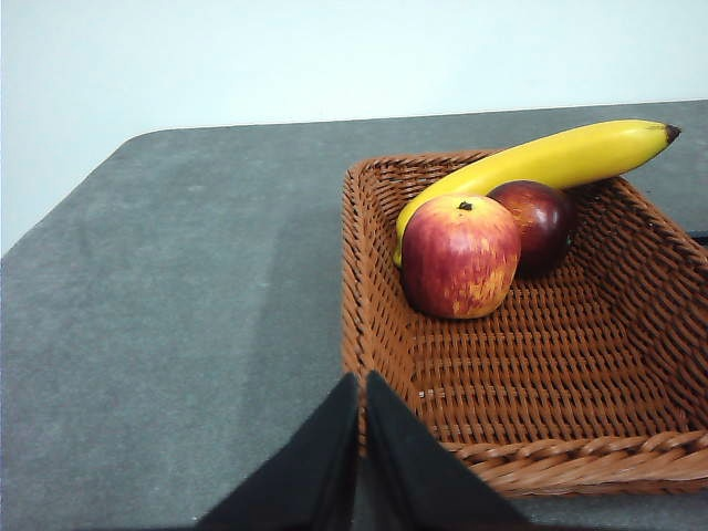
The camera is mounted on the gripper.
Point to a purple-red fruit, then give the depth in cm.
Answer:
537,225, 32 cm
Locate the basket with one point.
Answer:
553,444
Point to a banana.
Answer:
542,166
